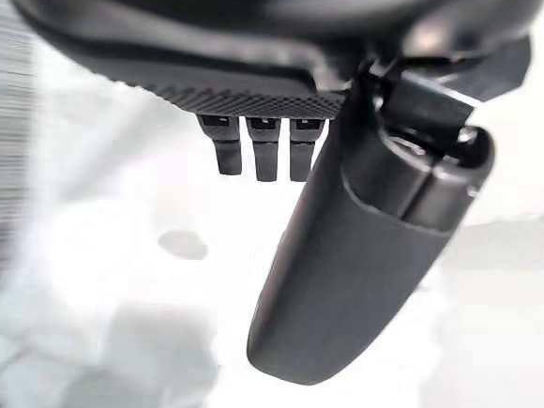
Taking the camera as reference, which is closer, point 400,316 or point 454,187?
point 454,187

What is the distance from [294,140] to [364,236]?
0.298ft

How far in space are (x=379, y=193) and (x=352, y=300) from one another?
2.5 cm

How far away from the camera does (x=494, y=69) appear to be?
4.8 centimetres

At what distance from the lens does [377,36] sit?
0.158 ft

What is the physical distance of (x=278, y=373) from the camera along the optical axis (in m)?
0.073

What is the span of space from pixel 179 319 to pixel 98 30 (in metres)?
0.249

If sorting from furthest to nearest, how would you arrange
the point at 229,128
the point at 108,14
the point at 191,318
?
the point at 191,318
the point at 229,128
the point at 108,14

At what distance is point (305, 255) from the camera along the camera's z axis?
0.059m

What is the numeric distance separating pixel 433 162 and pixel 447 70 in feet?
0.052

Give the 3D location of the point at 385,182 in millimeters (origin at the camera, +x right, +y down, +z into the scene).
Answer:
(20, -4, 49)

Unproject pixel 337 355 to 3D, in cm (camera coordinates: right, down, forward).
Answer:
(1.6, 3.7, 6.8)

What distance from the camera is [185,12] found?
4.6 cm

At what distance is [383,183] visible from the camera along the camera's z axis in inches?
1.92

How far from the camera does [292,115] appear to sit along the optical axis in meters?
0.081

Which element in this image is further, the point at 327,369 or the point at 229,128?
the point at 229,128

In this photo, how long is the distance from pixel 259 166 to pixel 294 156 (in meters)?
0.027

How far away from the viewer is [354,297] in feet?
0.196

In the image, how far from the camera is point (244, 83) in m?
0.062

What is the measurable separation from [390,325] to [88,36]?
1.372ft

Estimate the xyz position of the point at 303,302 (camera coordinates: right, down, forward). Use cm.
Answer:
(0.7, 2.2, 6.3)

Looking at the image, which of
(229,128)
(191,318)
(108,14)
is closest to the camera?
(108,14)
